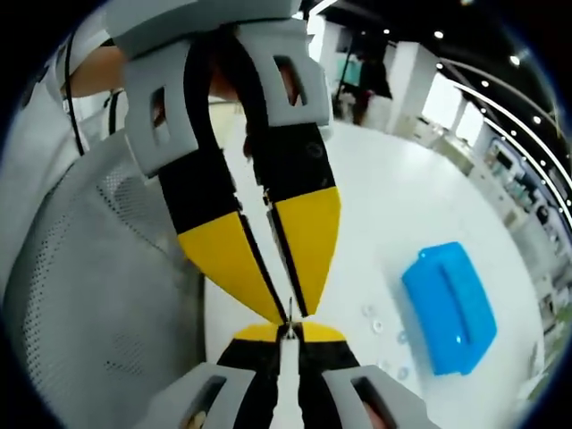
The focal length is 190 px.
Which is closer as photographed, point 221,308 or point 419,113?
point 221,308

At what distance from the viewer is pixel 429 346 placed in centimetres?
14.8

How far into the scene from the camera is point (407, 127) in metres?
2.98

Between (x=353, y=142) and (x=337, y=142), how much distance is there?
0.07 m

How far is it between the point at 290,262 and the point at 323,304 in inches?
5.81

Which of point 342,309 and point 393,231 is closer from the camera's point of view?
point 342,309

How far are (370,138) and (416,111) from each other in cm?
394.6

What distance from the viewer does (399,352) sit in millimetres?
151

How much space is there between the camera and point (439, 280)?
0.22 meters

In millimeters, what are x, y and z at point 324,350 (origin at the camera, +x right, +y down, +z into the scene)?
(16, 53, 69)

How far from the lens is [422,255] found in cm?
18.1

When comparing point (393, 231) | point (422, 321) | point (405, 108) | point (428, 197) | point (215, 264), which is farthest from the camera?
point (405, 108)

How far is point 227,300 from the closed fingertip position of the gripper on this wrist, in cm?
8.3

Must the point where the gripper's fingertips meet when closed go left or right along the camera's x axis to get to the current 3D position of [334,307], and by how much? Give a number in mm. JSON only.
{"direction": "right", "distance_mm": 45}

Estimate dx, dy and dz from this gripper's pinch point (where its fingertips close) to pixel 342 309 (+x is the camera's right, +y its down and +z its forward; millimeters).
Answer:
(54, 26, 59)

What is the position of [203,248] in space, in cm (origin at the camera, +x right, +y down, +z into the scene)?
(-2.7, 0.6, 5.7)

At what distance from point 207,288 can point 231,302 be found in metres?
0.03

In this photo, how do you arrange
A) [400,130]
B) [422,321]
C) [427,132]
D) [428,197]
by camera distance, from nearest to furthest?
[422,321], [428,197], [427,132], [400,130]

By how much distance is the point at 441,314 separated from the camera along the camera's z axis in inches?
5.65

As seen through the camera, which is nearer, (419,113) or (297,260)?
(297,260)

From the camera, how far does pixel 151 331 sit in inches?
4.94

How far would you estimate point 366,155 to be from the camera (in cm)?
46.6

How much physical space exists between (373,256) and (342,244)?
4.6 centimetres

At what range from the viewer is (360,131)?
620 millimetres

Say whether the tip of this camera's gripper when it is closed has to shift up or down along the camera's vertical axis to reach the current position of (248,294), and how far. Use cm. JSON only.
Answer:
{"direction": "up", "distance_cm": 3.9}

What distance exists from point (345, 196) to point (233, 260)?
291 millimetres

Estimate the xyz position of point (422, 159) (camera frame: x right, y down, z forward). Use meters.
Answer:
(0.535, -0.274, 0.583)
